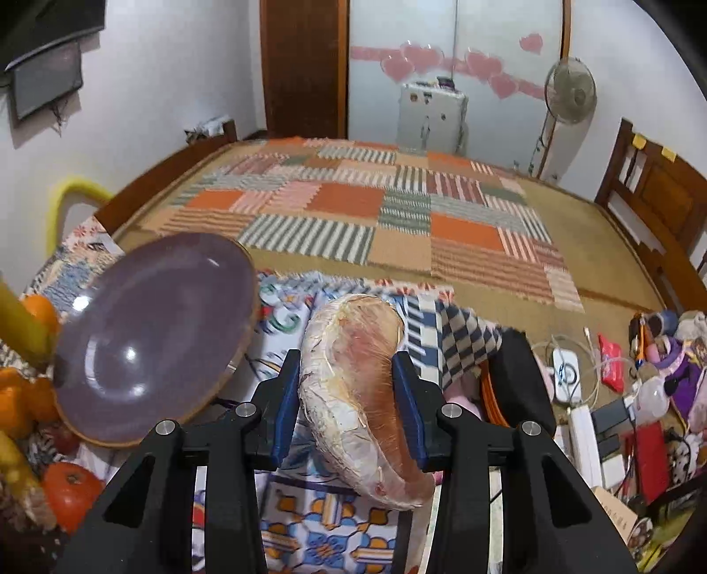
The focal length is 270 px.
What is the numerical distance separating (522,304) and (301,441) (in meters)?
0.482

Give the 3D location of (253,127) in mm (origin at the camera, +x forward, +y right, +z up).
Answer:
(2267, -922, 1660)

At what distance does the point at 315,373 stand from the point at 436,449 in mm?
53

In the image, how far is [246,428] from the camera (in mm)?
70

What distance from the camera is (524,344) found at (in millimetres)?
277

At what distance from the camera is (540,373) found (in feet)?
0.796

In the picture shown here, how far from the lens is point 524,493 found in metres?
0.044

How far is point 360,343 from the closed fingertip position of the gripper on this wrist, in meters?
0.019

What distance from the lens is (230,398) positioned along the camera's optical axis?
0.143m

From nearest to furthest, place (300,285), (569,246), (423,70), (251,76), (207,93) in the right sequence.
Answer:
1. (300,285)
2. (569,246)
3. (423,70)
4. (207,93)
5. (251,76)

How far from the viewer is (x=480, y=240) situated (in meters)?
0.575

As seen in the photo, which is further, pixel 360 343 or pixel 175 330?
pixel 175 330

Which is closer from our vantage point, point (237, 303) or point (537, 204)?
point (237, 303)

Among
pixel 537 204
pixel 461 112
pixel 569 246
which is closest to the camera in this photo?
pixel 569 246

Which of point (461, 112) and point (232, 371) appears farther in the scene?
point (461, 112)

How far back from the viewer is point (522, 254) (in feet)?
1.800

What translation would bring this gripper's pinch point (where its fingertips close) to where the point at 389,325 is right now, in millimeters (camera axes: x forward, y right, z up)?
(5, 21, 21)

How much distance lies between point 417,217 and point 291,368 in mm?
598

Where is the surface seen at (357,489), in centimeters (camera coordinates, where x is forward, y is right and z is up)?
(7.9, 0.4, -7.0)

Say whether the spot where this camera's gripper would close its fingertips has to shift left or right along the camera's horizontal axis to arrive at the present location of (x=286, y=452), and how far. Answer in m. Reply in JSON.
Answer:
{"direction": "left", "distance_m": 0.020}

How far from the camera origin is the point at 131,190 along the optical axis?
0.629 metres

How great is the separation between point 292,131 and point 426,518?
2.867 metres

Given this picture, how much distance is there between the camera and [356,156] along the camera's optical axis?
3.021 ft

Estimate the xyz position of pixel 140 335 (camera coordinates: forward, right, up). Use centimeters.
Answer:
(15.9, -15.2, -3.1)

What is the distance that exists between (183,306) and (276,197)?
59.0 centimetres

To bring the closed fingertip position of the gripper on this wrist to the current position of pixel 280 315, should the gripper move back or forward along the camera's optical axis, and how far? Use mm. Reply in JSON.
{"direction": "forward", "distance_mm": 58}

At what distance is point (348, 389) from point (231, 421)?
0.045 meters
